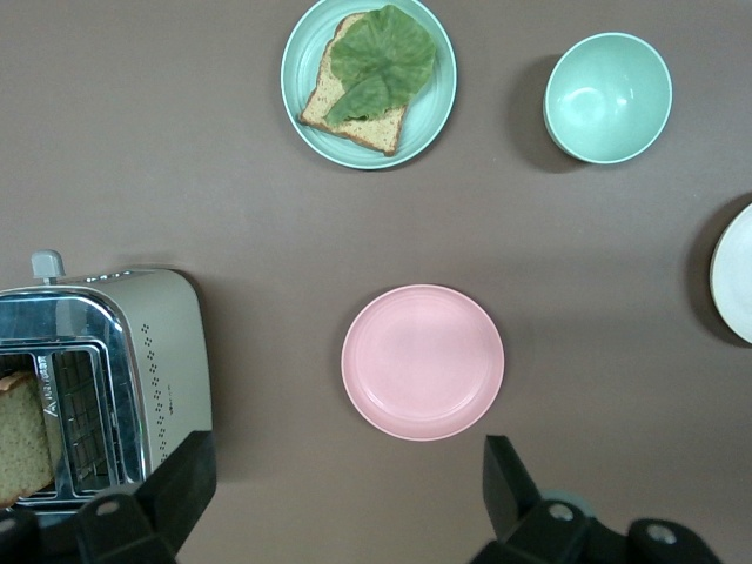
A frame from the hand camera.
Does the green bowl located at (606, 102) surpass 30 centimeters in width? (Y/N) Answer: N
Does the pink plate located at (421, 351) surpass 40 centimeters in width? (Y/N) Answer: N
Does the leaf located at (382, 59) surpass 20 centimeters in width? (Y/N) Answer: N
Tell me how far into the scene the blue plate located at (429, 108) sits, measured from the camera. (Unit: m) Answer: Around 0.536 meters.
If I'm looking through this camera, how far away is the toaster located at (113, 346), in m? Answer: Estimated at 0.406 meters.
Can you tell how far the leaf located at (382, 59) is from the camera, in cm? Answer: That's 51.3 centimeters.
